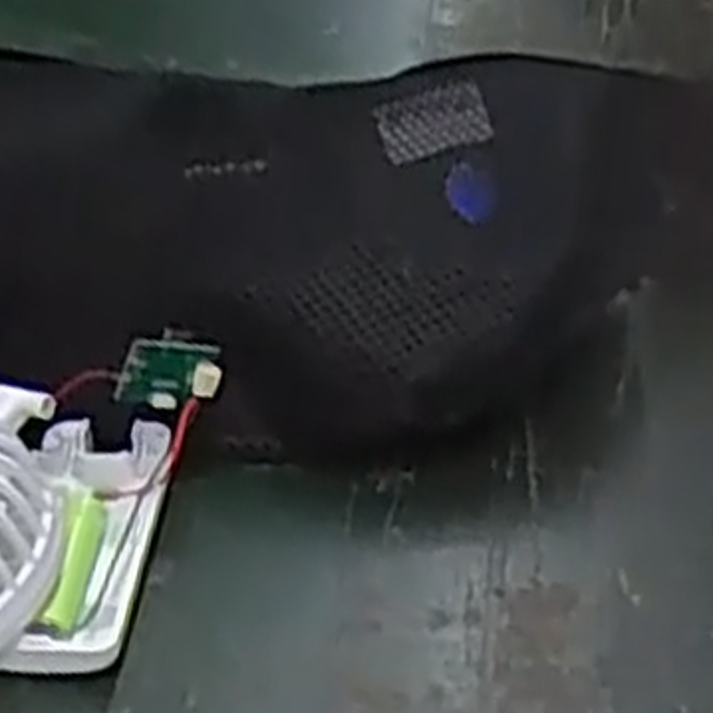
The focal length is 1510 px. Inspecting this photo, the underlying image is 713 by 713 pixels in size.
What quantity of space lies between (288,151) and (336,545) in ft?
0.43

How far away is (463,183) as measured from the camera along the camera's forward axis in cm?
49.2

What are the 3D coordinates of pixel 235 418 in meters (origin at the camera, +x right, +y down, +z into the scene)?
(-0.039, 0.020, 0.483)

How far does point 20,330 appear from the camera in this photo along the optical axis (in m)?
0.49

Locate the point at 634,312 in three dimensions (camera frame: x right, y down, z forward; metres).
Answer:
(0.097, -0.015, 0.526)

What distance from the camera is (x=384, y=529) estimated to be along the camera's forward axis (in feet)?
1.54

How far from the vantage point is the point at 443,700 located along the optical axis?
1.360ft

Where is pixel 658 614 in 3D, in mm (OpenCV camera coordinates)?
(89, 76, 441)

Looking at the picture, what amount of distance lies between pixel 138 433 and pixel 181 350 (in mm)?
40

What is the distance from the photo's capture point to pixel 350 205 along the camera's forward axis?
0.49 metres

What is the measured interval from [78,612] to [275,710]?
0.06 meters

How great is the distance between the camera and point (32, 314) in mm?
484

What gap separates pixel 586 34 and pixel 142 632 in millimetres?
419

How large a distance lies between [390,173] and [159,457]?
11.9 cm

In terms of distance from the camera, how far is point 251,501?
0.48 m

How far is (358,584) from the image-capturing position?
1.482ft

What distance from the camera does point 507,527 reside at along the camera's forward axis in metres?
0.47

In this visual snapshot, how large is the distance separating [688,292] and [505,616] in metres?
0.15
